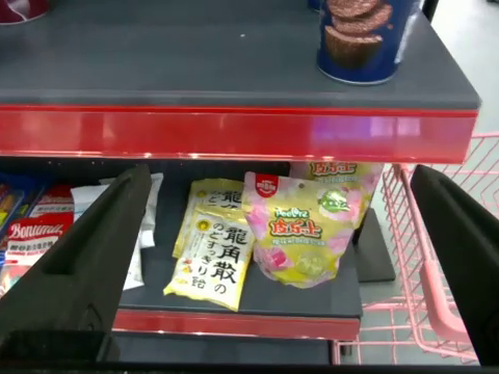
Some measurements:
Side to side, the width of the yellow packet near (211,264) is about 0.12m.
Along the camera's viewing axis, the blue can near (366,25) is 0.23m out.
